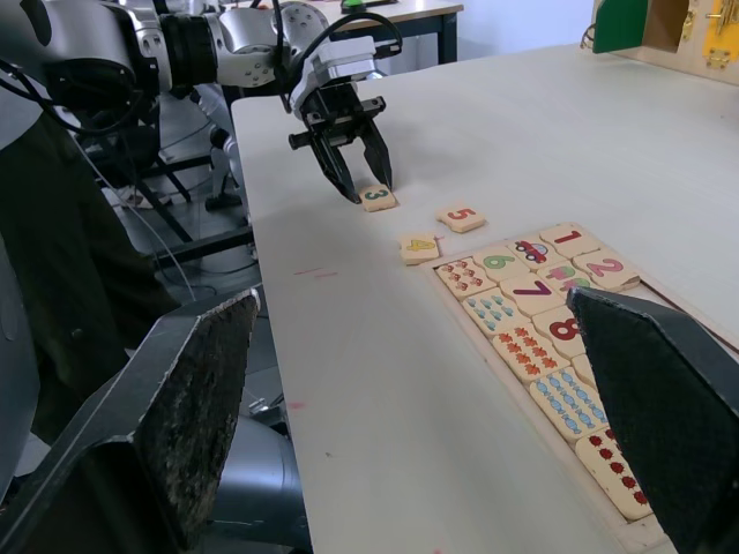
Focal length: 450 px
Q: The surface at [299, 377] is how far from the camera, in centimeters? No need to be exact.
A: It's roughly 26 cm from the lens.
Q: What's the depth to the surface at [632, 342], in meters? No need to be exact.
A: Roughly 0.08 m.
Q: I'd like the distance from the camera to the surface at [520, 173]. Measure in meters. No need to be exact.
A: Its depth is about 0.42 m.
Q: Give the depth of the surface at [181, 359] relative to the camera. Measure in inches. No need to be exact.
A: 3 in.
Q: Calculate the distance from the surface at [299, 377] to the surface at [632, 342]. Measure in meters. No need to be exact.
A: Just about 0.21 m.
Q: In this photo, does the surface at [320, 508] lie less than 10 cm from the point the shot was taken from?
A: no
